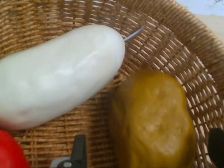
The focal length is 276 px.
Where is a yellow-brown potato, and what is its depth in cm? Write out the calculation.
Pixel: (152, 125)
Opposite edges: (111, 132), (192, 121)
Span in pixels = √((192 − 111)² + (132 − 121)²) = 82 px
Real span ≈ 6.0 cm
Depth = focal length × real span ÷ span in pixels = 276 × 6.0 ÷ 82 = 20.2 cm
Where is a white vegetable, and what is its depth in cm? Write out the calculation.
Pixel: (49, 77)
Opposite edges: (36, 45), (63, 114)
Span in pixels = √((63 − 36)² + (114 − 45)²) = 74 px
Real span ≈ 5.6 cm
Depth = focal length × real span ÷ span in pixels = 276 × 5.6 ÷ 74 = 20.9 cm
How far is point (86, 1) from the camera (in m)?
0.238
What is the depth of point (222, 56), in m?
0.206
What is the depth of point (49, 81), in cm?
19.3
